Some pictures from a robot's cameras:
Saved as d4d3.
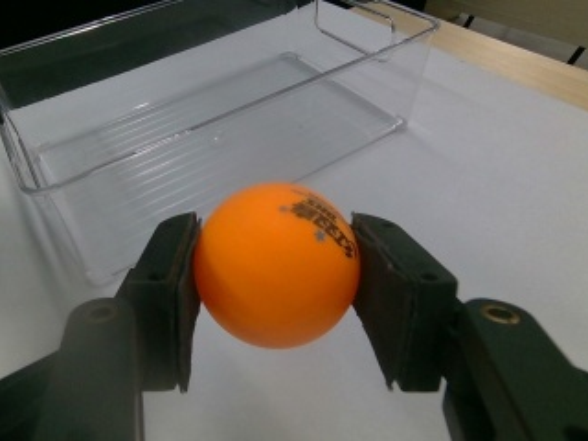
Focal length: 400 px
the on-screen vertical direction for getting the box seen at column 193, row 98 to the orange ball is down
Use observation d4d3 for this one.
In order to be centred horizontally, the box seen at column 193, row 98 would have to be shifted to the right.
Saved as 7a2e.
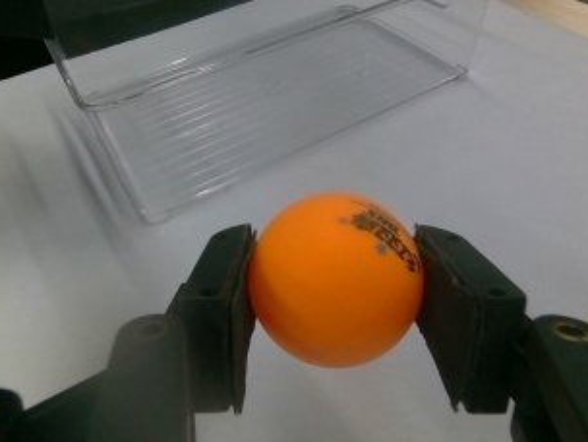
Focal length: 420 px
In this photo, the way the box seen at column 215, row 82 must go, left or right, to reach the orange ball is right.
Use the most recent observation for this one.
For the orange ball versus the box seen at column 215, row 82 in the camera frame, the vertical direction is down.
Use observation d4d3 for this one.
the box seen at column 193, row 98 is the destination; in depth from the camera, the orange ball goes farther
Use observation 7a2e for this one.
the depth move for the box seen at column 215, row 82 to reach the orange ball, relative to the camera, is closer
